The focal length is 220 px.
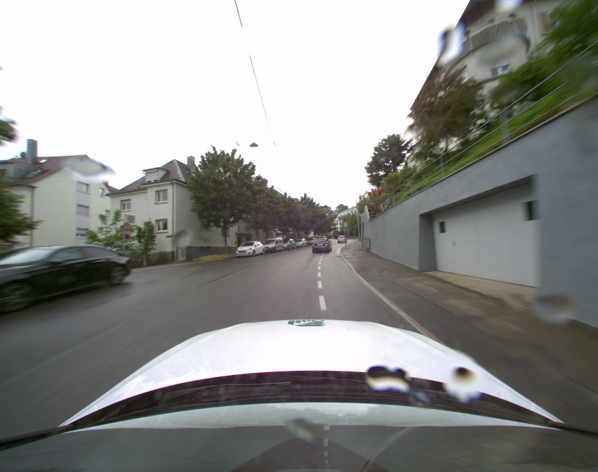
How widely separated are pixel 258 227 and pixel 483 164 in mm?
26625

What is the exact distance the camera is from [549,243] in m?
3.87

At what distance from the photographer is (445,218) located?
799 cm

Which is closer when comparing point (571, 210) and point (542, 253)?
point (571, 210)

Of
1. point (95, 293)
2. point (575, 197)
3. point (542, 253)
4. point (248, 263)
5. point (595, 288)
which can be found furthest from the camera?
point (248, 263)

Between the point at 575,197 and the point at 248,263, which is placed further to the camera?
the point at 248,263

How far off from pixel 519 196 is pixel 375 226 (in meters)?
11.9

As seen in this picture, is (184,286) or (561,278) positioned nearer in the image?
(561,278)

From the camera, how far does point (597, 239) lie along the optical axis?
126 inches

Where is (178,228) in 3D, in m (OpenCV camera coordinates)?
(-11.63, -0.61, 20.91)

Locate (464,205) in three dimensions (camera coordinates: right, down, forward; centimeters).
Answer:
(497, -91, 691)

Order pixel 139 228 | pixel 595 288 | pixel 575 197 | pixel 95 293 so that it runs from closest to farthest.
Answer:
1. pixel 595 288
2. pixel 575 197
3. pixel 95 293
4. pixel 139 228

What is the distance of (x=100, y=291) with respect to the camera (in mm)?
6719

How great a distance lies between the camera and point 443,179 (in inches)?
286

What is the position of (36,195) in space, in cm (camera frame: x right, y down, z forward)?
(-2717, -391, 2281)

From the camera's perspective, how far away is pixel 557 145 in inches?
149

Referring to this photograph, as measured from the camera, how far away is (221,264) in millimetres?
13499

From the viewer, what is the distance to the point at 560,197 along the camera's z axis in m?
3.70

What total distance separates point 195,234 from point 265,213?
9254mm

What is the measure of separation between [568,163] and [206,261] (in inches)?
686

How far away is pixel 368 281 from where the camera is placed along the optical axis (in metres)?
7.55

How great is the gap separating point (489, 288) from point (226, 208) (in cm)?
2360

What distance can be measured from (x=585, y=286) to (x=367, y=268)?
672 centimetres
